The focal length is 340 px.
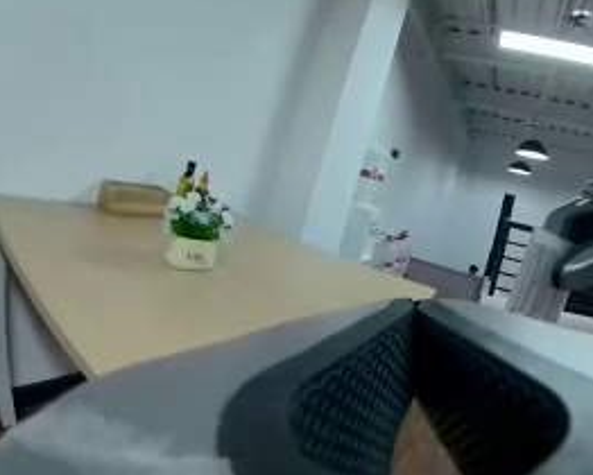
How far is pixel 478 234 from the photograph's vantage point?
4.533 m

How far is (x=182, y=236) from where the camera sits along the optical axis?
34.61 inches

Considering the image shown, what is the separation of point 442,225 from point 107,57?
15.317 feet

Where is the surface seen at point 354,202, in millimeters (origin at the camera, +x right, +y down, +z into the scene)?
(417, -249, 2530)

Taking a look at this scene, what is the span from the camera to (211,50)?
1.242 meters

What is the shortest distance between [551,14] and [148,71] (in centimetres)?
312.1

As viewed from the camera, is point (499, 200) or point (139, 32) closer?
point (139, 32)

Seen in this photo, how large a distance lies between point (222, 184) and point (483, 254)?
4.194 m

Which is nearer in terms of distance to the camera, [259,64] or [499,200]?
[259,64]

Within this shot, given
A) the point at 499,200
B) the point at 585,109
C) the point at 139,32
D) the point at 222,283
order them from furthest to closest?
the point at 499,200
the point at 585,109
the point at 139,32
the point at 222,283

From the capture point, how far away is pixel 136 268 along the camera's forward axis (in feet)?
2.734

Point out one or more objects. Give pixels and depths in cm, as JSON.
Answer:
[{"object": "ceiling lights", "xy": [589, 57], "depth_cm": 157.5}]

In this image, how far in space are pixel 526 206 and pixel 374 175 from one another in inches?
124.70

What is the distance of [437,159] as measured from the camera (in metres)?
4.302

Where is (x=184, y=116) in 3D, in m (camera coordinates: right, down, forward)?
(-0.450, -0.440, 1.297)

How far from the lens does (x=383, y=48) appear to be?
5.939 feet

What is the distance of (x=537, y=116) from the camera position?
11.699ft

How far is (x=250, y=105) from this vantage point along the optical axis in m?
1.532
